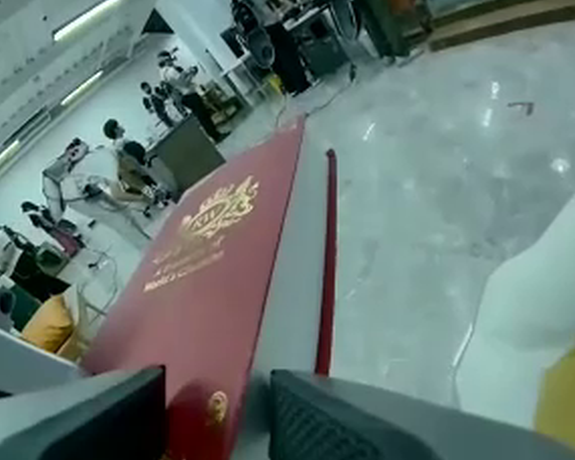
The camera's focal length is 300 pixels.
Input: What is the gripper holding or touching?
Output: A dark red box with a gold crest and gold lettering is between the gripper's jaws.
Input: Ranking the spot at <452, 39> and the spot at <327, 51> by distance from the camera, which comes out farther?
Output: The spot at <327, 51>, I'd say.
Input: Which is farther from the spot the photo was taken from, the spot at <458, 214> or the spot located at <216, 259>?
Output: The spot at <458, 214>.
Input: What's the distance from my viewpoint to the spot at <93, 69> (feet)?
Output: Somewhere near 13.5 feet.
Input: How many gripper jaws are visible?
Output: Two.
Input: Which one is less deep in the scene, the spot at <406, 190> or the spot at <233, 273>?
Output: The spot at <233, 273> sits closer.
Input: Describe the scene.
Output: A gripper's two dark jaws are at the bottom of the view, with a dark red box bearing a gold crest between them. Behind it is a large indoor room with a shiny grey floor and long ceiling lights. Several people and various pieces of equipment are in the background, and the view is tilted.
